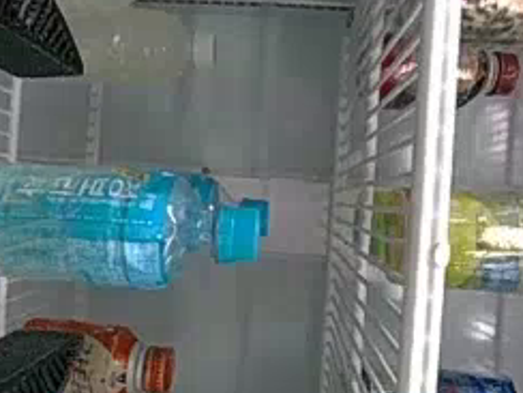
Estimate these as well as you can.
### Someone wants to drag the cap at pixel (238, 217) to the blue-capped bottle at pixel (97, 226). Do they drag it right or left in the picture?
left

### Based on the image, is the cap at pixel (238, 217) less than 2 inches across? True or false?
True

